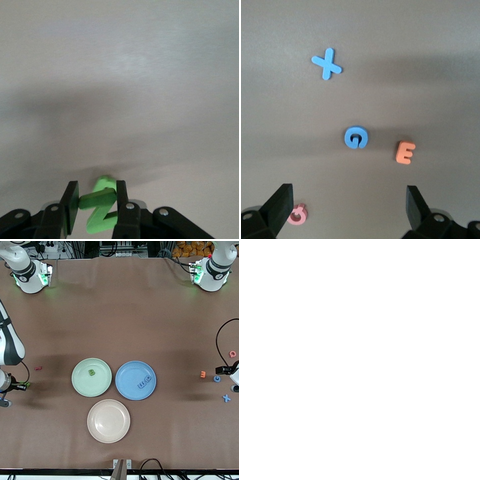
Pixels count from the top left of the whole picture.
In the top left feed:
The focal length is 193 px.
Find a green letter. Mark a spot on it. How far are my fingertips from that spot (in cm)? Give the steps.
Where the fingertips would meet: at (97, 190), depth ≈ 16.4 cm
Green letter: at (100, 211), depth ≈ 14.6 cm
Forward = object depth - fingertip depth = 14.6 - 16.4 = -1.8 cm
Right of the fingertips ≈ 0.4 cm
Down from the fingertips ≈ 1.0 cm
Straight-line distance = √(forward² + right² + down²) = √((-1.8)² + 0.4² + 1.0²) = 2.1 cm
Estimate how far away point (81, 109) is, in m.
0.189
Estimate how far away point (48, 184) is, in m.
0.203
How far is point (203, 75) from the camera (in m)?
0.189
